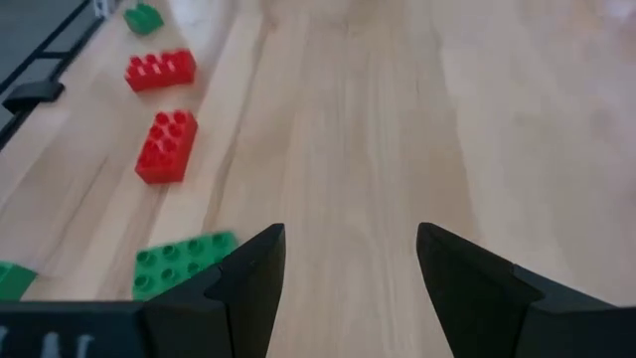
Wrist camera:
the green block at (169, 264) lateral displacement from the fingertips:
103 millimeters left.
gripper line to the green block at (169, 264), vertical (wrist cam):
63 millimeters down.
end effector lateral offset to the red block at (162, 162):
130 millimeters left.
forward gap from the fingertips along the gripper's axis to the green block at (169, 264):
73 millimeters.
